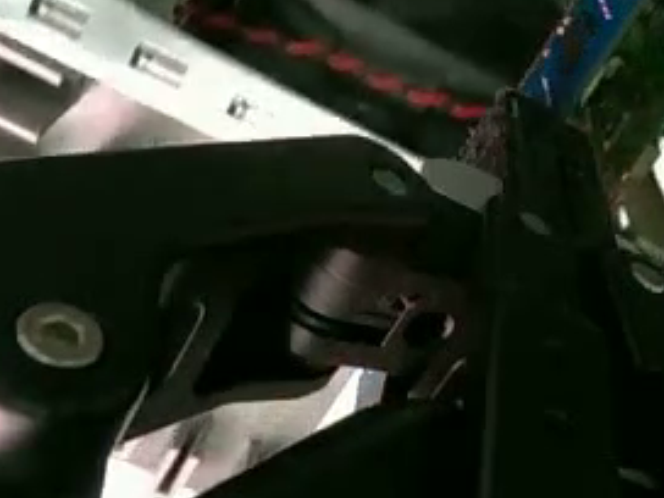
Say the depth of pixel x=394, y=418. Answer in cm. About 8.8 centimetres
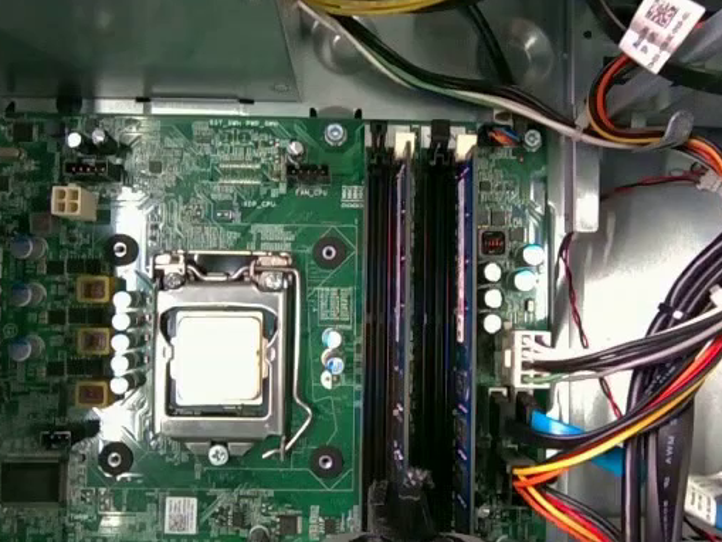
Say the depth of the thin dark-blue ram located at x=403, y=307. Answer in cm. About 19.7 centimetres
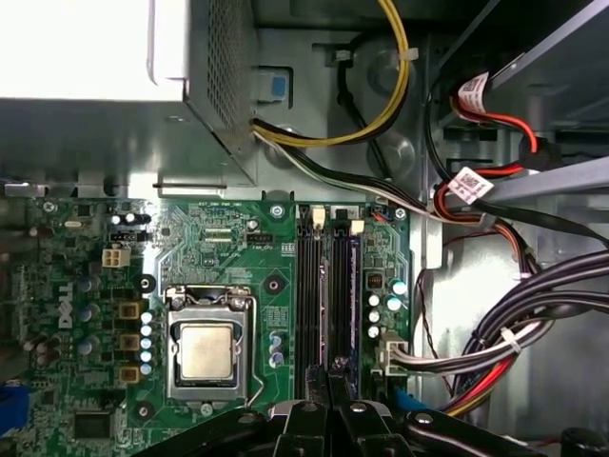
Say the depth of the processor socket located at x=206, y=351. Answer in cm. About 21.5 centimetres
